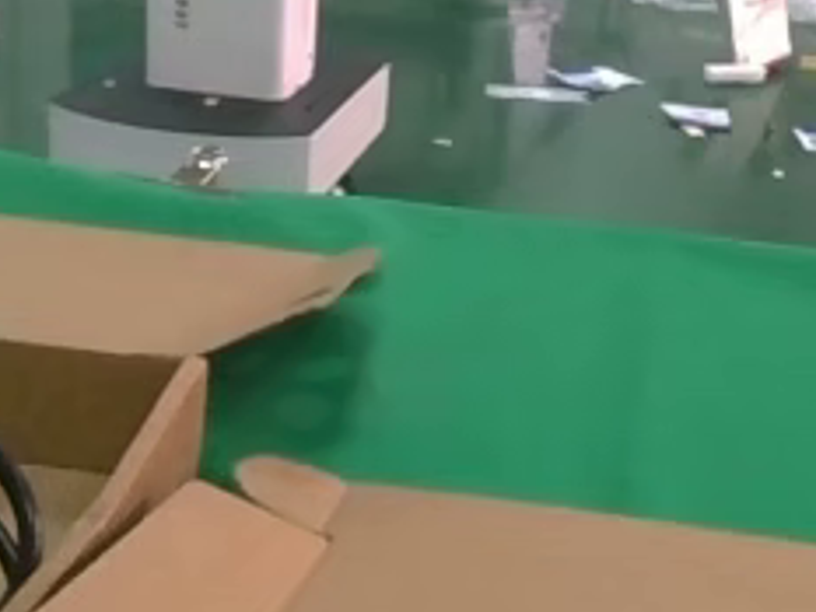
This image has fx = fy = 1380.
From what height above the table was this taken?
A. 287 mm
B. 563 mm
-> A
